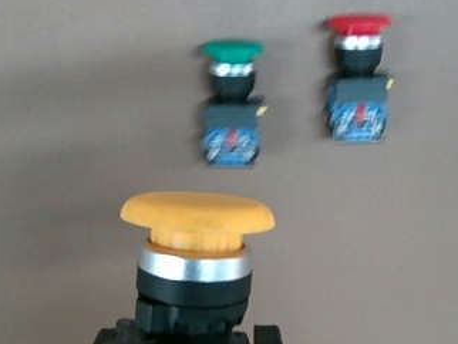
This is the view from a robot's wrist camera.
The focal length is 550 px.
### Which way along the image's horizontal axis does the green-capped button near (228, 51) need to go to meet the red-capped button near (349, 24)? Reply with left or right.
right

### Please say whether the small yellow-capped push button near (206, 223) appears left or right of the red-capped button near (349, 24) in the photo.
left

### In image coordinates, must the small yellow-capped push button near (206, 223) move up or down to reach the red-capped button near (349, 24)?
up

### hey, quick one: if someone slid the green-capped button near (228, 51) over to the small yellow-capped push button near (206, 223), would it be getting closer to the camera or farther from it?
closer

